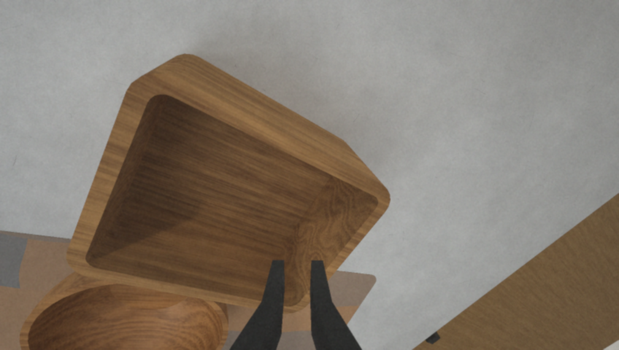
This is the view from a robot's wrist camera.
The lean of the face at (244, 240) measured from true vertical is 0 deg.
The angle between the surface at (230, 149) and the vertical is 90 deg.
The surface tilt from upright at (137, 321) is 51 deg.
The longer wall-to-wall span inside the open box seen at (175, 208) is 131 millimetres.
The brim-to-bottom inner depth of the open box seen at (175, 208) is 65 millimetres.
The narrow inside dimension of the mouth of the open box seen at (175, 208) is 104 millimetres.
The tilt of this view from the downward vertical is 32 deg.
